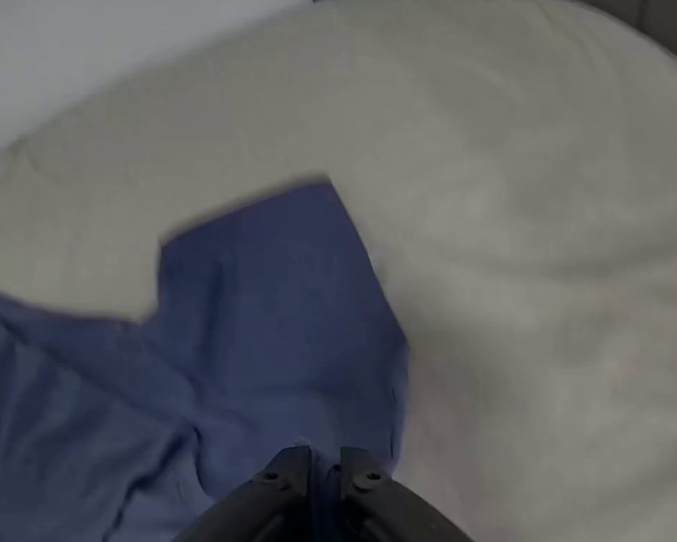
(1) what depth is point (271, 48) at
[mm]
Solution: 654mm
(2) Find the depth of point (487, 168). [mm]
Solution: 328mm
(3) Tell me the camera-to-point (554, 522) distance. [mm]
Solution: 167mm
